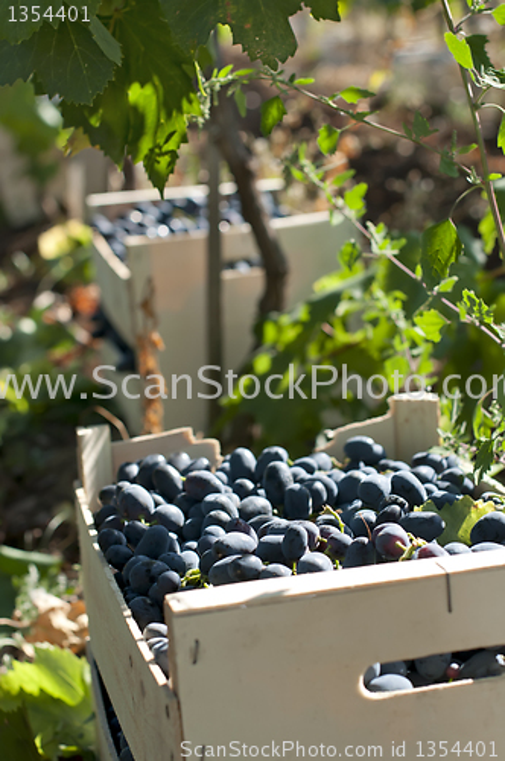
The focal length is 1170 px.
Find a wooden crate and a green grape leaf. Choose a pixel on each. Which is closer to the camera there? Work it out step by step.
Wooden crate: at (186, 292), depth ≈ 169.1 cm
Green grape leaf: at (460, 518), depth ≈ 86.2 cm
Comparison: 86.2 < 169.1
Answer: green grape leaf
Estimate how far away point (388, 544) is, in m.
0.824
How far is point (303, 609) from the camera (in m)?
0.766
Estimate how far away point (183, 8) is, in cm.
80.8
